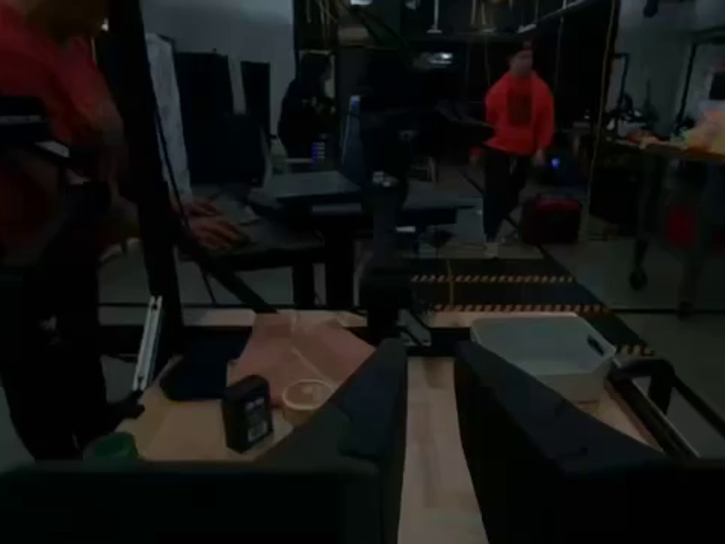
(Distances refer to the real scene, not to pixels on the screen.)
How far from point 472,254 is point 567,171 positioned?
1892 mm

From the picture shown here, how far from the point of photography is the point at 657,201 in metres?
3.364

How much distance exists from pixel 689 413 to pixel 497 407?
252.6cm

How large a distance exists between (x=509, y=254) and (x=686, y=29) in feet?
9.673

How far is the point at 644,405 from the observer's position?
0.684 metres

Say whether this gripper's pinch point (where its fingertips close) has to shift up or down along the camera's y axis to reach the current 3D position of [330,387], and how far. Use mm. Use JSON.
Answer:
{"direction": "down", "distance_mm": 150}

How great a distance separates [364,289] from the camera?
81.3 cm

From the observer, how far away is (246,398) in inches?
24.08

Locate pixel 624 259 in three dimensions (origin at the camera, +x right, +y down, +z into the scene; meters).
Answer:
(2.171, -0.104, 3.936)

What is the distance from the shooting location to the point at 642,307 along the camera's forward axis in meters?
3.078

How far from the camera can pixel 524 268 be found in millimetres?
3727

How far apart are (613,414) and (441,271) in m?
3.039

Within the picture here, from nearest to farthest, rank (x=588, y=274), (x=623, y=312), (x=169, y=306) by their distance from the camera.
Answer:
(x=169, y=306) < (x=623, y=312) < (x=588, y=274)

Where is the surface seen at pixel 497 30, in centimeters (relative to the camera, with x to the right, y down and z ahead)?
(144.0, -256.1, 514.1)

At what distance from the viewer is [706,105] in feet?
9.266

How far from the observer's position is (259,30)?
16.021 feet

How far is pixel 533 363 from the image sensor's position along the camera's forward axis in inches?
30.97

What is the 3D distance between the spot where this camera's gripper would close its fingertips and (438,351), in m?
0.750

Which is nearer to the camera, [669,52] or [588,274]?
[588,274]

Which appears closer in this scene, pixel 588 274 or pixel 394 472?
pixel 394 472

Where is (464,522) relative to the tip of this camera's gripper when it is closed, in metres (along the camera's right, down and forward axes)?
(0.092, 0.248, 0.407)

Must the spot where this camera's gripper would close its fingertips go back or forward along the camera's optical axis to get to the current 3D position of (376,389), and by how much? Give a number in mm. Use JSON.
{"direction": "back", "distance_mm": 29}

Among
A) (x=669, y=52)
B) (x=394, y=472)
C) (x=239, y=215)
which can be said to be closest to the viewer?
(x=394, y=472)

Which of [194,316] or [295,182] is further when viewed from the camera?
[295,182]

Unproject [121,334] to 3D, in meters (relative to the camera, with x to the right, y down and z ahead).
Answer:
(-0.421, 0.111, 0.881)

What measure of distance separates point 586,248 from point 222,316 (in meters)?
3.972

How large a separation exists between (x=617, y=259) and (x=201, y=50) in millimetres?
4349
